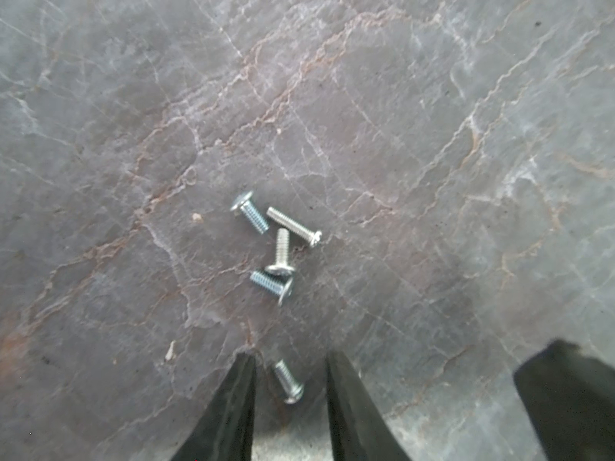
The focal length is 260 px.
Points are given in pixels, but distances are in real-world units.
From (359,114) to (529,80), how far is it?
0.081 metres

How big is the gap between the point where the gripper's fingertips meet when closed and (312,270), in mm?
35

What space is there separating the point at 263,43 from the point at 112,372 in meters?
0.130

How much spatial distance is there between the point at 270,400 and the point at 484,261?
102 mm

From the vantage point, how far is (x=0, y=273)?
0.082m

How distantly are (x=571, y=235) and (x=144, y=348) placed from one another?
18.3cm

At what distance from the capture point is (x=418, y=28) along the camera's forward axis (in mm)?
113

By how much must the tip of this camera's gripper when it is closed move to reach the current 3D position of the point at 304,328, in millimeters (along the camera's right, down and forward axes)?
(6, -13, 5)

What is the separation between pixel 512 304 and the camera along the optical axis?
0.118 metres

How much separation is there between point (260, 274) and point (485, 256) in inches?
3.73

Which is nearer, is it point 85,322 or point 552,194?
point 85,322

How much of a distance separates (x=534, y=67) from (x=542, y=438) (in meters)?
0.136

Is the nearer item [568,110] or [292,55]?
[292,55]

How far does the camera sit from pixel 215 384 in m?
0.095

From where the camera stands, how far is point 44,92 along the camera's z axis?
0.281 feet

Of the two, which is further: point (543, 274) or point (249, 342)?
point (543, 274)

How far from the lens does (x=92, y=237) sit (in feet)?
0.288

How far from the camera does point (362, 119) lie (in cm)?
10.7

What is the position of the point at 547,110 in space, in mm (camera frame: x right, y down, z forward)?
(107, -51, 123)

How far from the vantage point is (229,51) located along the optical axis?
0.098m

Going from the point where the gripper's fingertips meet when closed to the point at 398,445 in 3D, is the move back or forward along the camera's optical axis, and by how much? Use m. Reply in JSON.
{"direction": "back", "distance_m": 0.036}

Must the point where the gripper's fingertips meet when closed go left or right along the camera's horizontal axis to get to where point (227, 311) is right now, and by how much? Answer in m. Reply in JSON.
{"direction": "left", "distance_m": 0.023}

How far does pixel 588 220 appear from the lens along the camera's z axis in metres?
0.126

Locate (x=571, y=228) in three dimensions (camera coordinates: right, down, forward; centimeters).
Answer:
(11.6, -0.1, 12.4)

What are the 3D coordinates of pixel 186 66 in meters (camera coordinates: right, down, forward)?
(-0.047, -0.060, 0.095)
